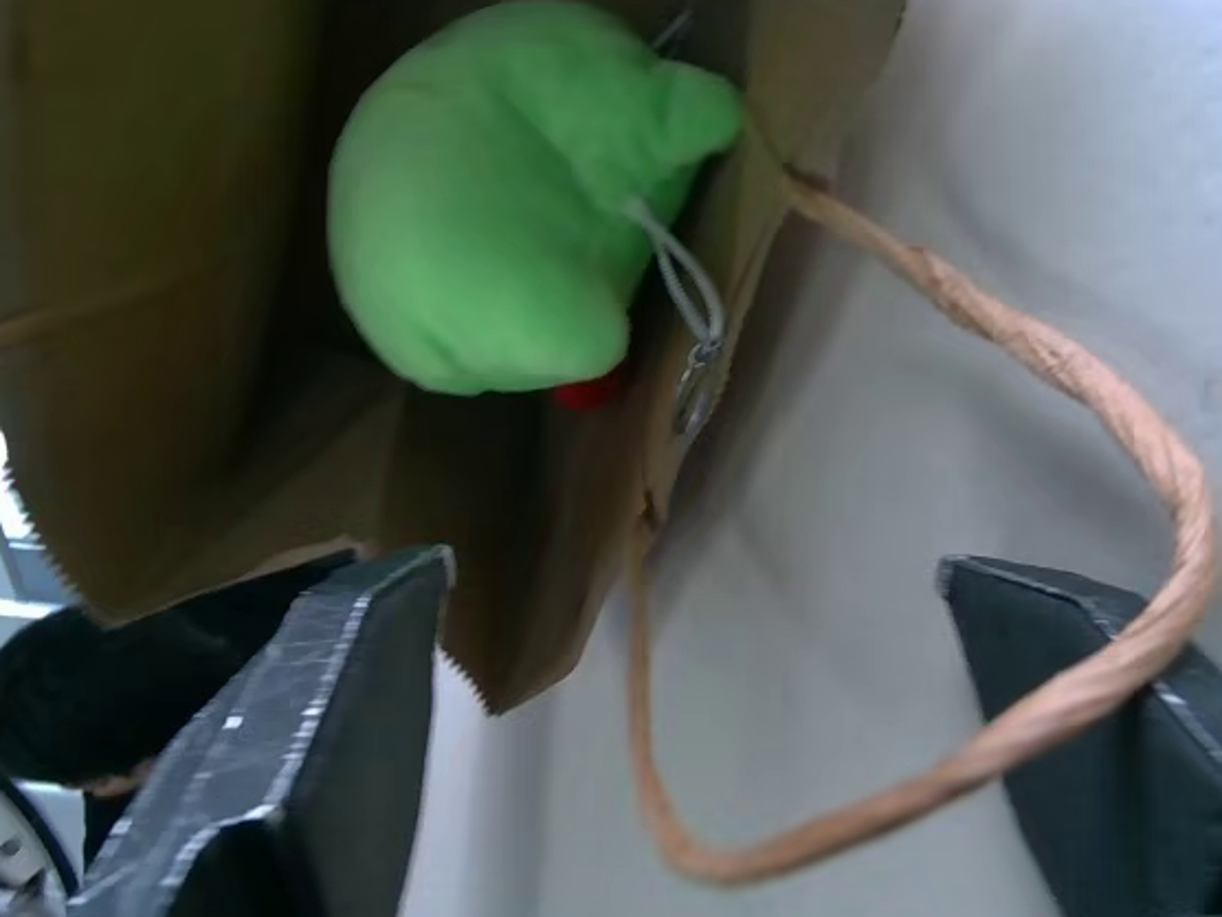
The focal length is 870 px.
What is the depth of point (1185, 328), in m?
0.095
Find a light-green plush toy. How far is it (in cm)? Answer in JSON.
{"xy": [497, 159], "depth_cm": 16.2}
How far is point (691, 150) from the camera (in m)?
0.161
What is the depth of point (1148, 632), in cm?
6.9
